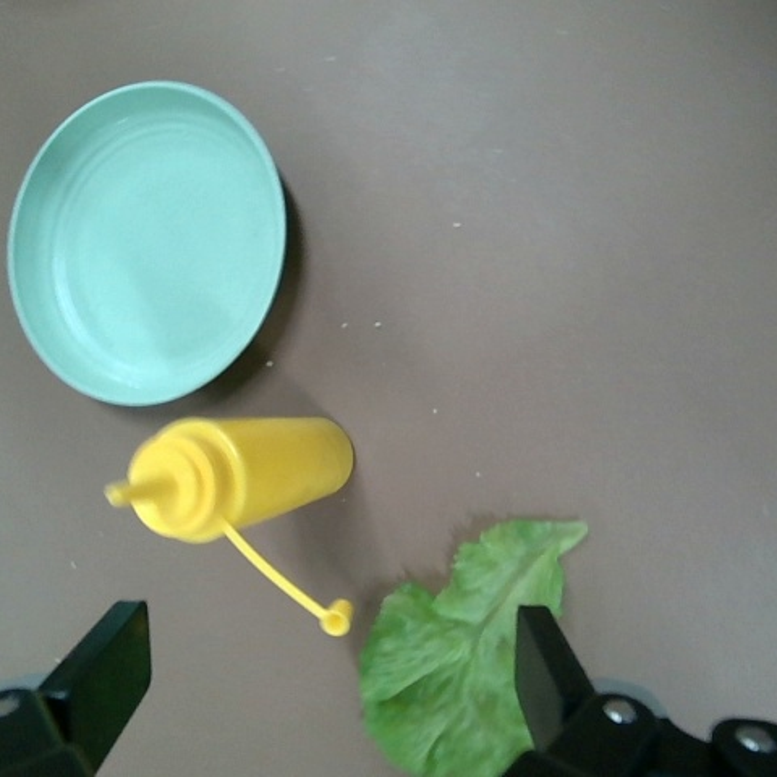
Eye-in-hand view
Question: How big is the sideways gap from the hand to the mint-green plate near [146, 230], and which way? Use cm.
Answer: 13.8 centimeters left

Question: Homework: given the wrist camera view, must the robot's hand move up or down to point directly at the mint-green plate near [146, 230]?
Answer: Up

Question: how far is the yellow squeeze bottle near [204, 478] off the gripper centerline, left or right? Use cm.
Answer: 5.3 centimeters left

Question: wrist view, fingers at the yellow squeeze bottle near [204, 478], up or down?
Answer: Up

